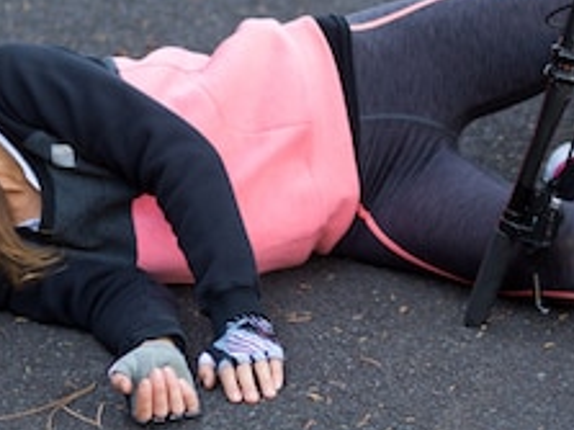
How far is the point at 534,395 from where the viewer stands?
3.74 metres

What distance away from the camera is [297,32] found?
419 cm

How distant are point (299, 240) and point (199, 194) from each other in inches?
13.9

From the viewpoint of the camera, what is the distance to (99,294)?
3957 mm

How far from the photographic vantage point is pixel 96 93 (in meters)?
3.92

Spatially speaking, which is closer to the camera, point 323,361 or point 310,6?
point 323,361

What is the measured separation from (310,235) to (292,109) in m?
0.30

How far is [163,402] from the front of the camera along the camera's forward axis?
3.67 meters

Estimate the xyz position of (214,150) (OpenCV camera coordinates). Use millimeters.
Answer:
(-159, -142, 3895)

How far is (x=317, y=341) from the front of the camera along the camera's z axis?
397 cm

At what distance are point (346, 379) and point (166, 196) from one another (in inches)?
21.9

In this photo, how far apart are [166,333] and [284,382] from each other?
10.9 inches

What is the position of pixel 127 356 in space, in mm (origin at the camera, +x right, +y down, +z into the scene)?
(-335, 296, 3755)

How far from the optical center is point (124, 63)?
4147 millimetres

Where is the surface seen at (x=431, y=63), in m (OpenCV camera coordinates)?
(0.34, -0.36, 4.16)

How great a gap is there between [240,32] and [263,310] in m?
0.68

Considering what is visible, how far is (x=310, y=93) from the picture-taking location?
161 inches

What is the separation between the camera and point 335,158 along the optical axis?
4.08 m

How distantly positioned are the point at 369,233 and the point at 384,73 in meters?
0.38
